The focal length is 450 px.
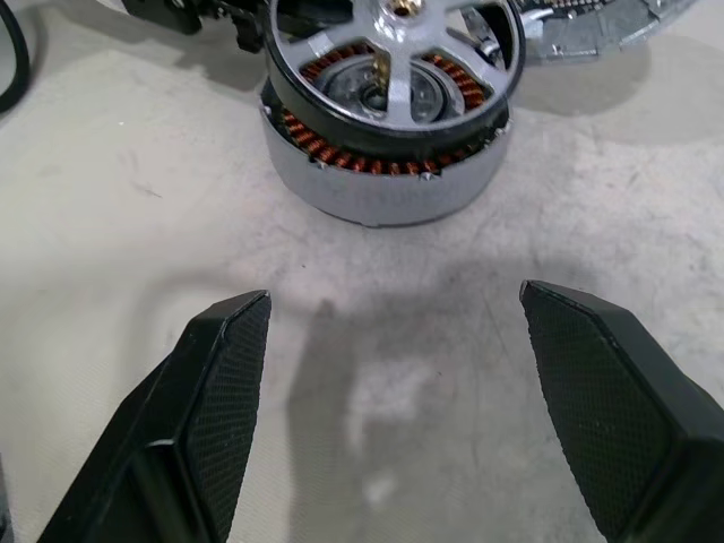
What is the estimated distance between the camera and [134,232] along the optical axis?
134mm

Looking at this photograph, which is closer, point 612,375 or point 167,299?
point 612,375

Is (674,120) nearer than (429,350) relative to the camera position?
No

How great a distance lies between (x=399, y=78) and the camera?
124 millimetres

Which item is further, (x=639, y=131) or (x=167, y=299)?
(x=639, y=131)

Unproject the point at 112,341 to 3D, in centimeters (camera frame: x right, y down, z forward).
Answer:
(-6.5, 1.8, 11.7)

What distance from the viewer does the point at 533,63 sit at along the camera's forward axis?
0.127 meters

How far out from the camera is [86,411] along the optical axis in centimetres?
10.8

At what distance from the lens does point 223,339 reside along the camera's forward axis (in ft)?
0.235

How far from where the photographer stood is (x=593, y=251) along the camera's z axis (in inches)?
5.25

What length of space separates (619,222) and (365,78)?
0.090m

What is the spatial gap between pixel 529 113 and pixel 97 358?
0.159 m

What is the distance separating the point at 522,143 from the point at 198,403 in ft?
0.444

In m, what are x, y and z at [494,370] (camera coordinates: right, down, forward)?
(0.035, 0.025, 0.113)

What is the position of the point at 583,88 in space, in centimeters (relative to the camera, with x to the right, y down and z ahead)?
(8.6, -7.0, 16.8)

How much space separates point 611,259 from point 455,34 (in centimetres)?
8.3

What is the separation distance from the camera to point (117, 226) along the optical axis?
13.5 cm

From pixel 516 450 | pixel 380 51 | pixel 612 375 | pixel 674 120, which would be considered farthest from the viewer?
pixel 674 120

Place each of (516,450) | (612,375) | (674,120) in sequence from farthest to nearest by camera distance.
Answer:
1. (674,120)
2. (516,450)
3. (612,375)

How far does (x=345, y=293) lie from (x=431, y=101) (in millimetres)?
60

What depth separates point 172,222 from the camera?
0.136 meters

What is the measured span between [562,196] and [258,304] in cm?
10.5

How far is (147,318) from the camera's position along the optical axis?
0.396 ft
